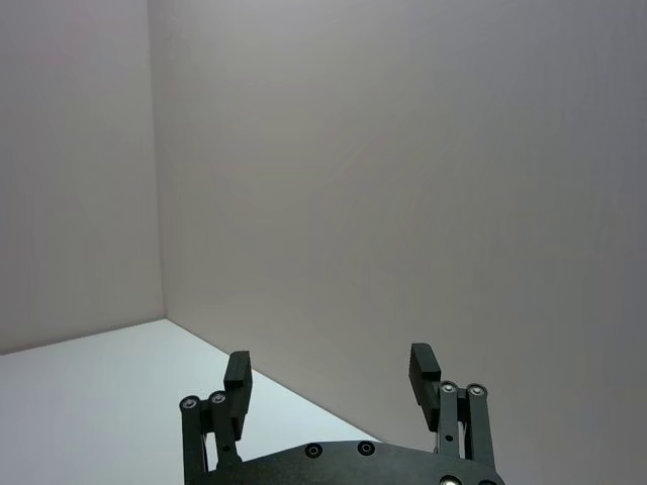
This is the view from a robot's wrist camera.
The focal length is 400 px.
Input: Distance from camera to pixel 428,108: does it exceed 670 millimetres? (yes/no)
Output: No.
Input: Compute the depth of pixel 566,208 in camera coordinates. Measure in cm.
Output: 31.6 centimetres from the camera.
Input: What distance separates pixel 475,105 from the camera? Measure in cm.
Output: The depth is 35.7 centimetres.
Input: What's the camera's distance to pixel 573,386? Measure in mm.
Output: Roughly 323 millimetres.
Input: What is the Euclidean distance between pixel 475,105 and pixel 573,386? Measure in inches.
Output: 10.0 inches
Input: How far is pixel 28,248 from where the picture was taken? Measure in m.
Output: I'd say 0.640 metres.
